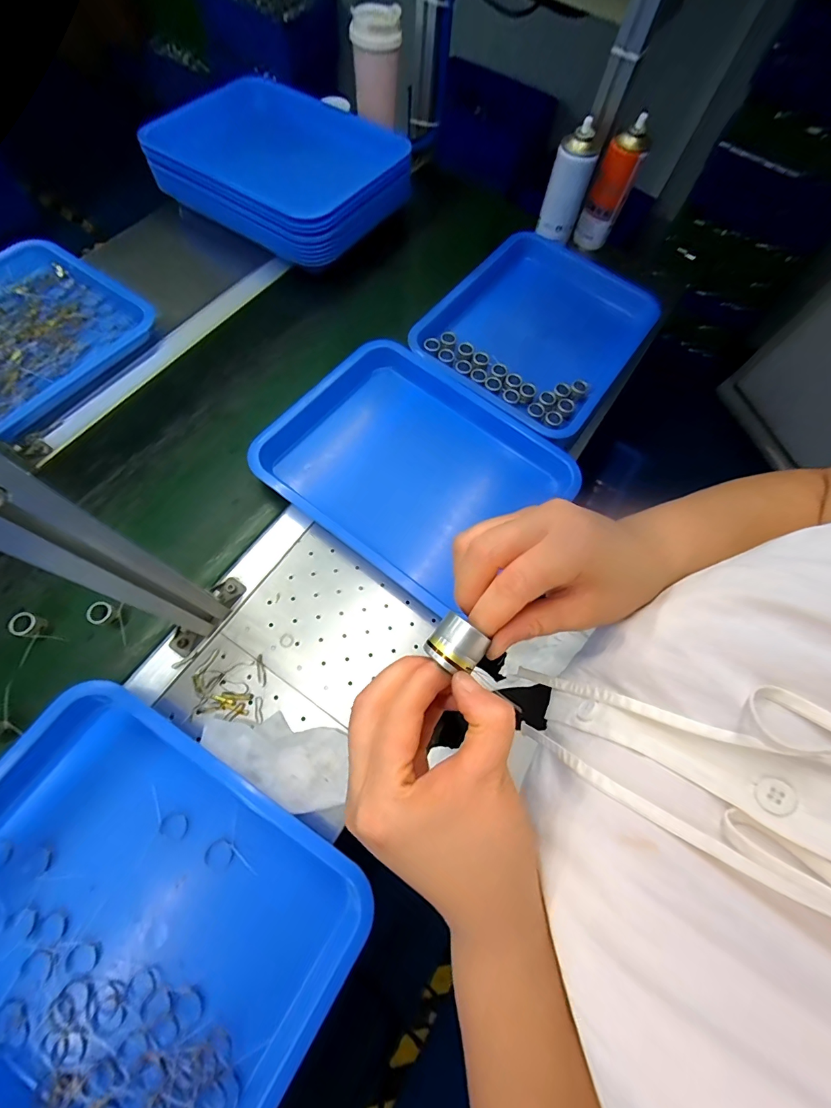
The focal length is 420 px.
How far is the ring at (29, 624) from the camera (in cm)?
47.8
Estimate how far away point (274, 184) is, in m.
0.668
